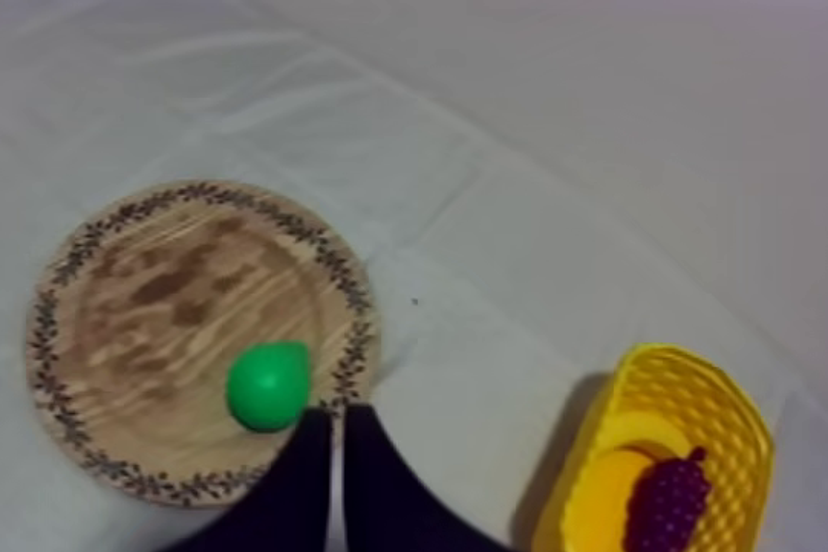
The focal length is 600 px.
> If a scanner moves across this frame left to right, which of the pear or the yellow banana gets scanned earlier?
The pear.
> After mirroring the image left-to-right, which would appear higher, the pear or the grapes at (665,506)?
The pear.
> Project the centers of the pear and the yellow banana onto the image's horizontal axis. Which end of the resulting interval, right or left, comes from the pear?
Left.
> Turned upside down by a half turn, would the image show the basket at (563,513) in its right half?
No.
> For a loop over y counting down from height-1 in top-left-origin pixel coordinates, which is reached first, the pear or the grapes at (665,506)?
The grapes.
